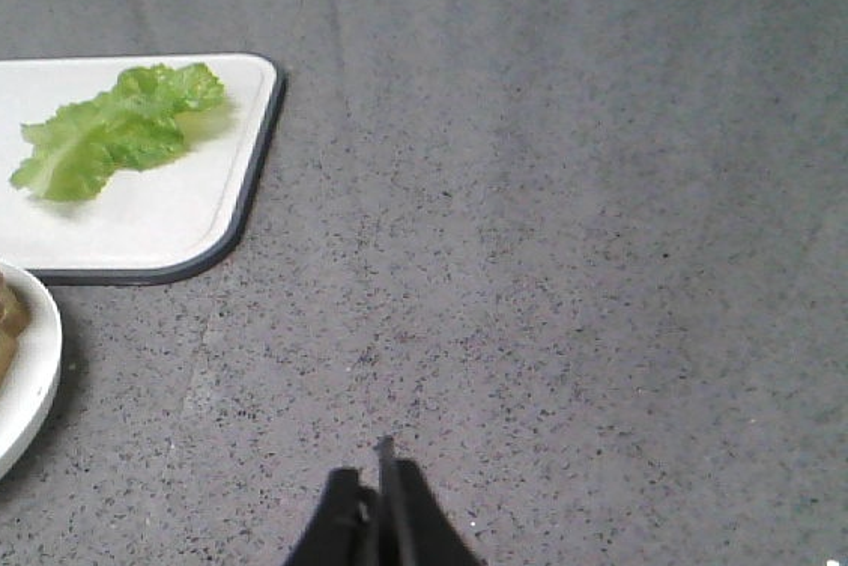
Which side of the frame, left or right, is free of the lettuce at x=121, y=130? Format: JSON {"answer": "right"}
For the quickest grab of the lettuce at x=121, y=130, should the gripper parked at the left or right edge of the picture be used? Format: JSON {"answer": "left"}
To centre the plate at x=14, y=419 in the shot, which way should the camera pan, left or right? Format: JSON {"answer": "left"}
